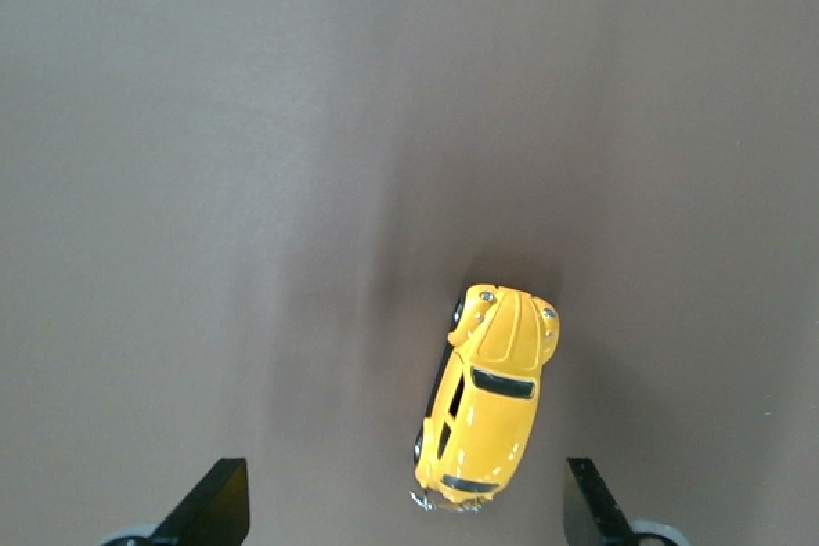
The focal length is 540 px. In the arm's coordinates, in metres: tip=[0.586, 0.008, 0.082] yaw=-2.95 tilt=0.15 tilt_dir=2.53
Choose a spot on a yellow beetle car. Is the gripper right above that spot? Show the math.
Yellow beetle car: pixel (469, 447)
Going straight down, the gripper lands at: (399, 360)
Gap right in the picture ≈ 0.028 m
Gap up in the picture ≈ -0.028 m
Picture right, in the arm's axes = (cos(yaw), sin(yaw)) = (cos(-2.95), sin(-2.95)) = (-0.982, -0.190)
Picture up, in the arm's axes = (-sin(yaw), cos(yaw)) = (0.190, -0.982)
Move = gap right × picture right + gap up × picture up = 0.028 × (-0.982, -0.190) + (-0.028) × (0.190, -0.982) = (-0.033, 0.022) m
Target = tip + move = (0.586, 0.008) + (-0.033, 0.022) = (0.553, 0.030) m
Distance to move = √((-0.033)² + 0.022²) = 0.040 m
Lined up (within 0.02 m)? 0.040 ≥ 0.02, so no
